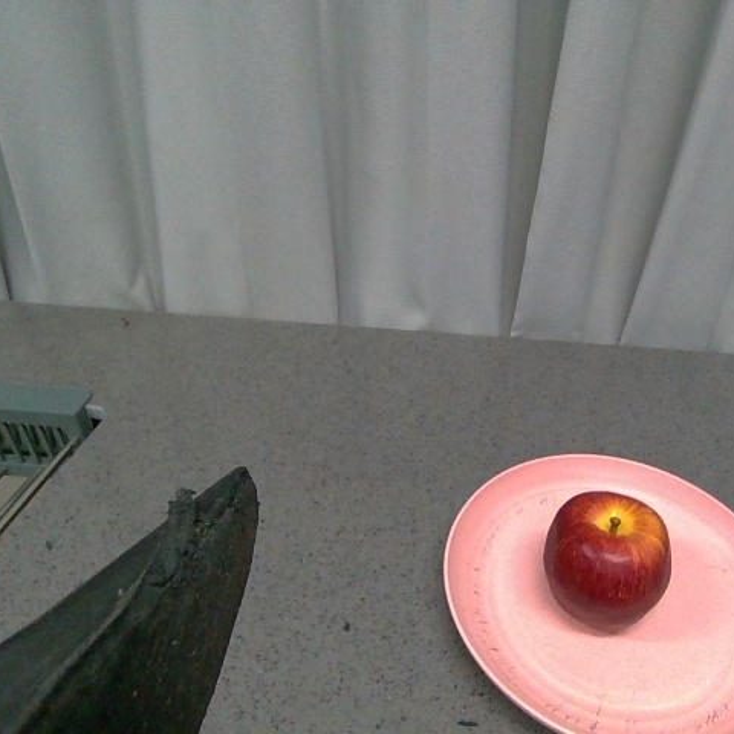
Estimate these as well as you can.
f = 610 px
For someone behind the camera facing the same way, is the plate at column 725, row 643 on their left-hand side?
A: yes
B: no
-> B
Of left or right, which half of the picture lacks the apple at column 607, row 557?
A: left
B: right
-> A
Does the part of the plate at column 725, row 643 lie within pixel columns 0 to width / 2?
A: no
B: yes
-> A
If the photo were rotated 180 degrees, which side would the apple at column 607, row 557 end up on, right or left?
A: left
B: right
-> A
